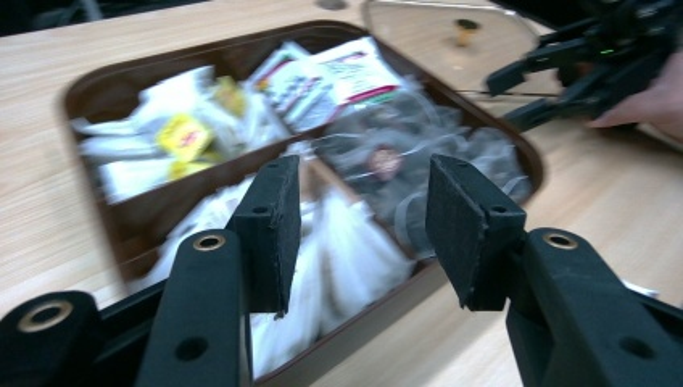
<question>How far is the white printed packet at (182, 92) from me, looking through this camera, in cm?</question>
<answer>About 25.6 centimeters</answer>
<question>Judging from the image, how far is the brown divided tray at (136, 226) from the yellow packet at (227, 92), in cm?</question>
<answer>About 12.4 centimeters</answer>
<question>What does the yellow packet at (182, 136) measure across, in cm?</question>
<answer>About 3.3 centimeters</answer>
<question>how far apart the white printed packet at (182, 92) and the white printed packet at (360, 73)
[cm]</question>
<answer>About 14.4 centimeters</answer>
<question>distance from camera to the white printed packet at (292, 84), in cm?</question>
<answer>About 28.9 centimeters</answer>
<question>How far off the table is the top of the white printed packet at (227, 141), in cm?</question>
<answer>About 5.5 centimeters</answer>
